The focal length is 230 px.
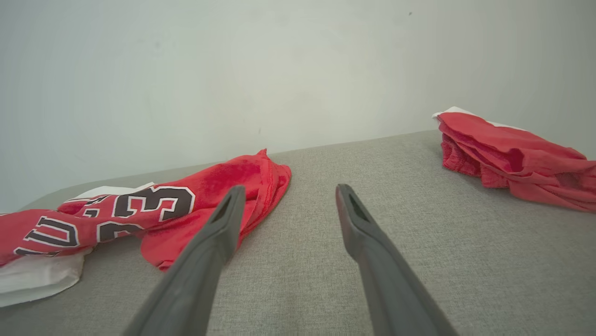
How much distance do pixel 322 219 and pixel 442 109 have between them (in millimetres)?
511

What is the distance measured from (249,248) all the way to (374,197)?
15.3cm

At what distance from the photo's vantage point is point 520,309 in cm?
14.9

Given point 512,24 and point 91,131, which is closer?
point 512,24

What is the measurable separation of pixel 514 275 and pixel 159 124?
747mm

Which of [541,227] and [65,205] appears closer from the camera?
[541,227]

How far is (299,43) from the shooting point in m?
0.51

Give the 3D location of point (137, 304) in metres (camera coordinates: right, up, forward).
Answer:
(-0.149, -0.109, 0.201)

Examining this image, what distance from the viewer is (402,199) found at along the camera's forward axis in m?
0.26

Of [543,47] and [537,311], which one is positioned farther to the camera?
[543,47]

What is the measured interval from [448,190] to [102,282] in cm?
39.1

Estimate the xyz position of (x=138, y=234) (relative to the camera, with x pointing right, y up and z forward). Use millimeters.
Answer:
(-192, -59, 265)

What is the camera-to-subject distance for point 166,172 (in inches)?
18.78

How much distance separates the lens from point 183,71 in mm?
546

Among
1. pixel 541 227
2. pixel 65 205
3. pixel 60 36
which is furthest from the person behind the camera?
pixel 60 36

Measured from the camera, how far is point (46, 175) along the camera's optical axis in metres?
0.71

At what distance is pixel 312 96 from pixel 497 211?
0.45 m

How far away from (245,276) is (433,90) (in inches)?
23.37

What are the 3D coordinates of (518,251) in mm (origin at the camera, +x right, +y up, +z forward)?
(185, -56, 184)

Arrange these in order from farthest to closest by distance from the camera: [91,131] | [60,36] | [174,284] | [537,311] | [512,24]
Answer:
[91,131]
[60,36]
[512,24]
[537,311]
[174,284]

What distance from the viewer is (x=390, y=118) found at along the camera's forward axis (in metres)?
0.58

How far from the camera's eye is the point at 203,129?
617mm

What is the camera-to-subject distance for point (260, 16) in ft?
1.59
